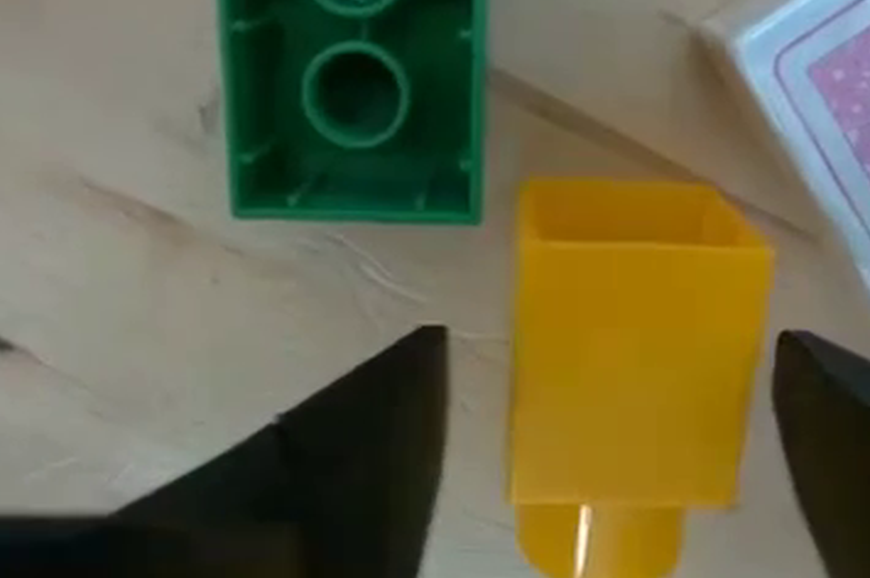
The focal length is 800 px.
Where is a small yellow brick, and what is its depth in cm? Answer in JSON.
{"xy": [631, 368], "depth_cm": 9.8}
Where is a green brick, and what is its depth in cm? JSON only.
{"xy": [351, 1], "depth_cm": 9.5}
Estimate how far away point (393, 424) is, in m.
0.079
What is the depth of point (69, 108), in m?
0.118
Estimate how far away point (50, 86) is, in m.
0.117
